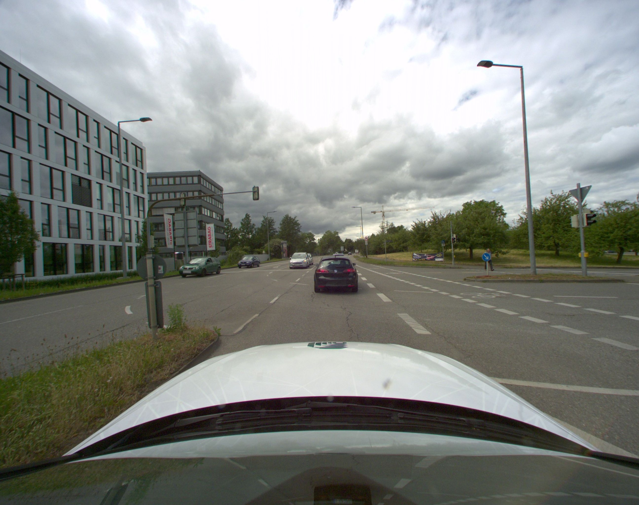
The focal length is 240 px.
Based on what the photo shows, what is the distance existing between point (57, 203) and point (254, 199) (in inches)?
837

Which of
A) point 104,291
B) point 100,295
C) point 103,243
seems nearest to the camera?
point 100,295

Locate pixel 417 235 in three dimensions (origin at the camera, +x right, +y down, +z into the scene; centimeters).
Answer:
(1355, -221, 3451)

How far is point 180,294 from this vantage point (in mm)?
10231

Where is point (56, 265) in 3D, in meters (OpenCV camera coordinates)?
(-25.02, 1.34, 22.34)

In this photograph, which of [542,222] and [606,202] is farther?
[542,222]

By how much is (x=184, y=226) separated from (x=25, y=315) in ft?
54.6

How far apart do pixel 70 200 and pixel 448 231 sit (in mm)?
40060

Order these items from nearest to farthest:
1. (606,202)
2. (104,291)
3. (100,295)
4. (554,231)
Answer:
(100,295), (104,291), (606,202), (554,231)

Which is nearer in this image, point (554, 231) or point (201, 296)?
point (201, 296)

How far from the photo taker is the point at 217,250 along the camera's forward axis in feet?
131

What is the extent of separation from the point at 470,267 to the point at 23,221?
112 ft

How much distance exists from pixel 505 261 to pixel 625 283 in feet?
60.2

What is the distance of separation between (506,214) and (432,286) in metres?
43.0

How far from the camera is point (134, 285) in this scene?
45.2ft

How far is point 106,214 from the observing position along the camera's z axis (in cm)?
2800

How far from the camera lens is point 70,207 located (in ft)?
78.1

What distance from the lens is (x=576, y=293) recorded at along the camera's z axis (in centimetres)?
793

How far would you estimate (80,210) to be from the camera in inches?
977

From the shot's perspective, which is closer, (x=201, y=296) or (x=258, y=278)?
(x=201, y=296)

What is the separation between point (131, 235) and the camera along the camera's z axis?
3160cm

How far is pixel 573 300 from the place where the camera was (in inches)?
273

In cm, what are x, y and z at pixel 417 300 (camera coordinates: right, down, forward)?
(294, 154, 751)
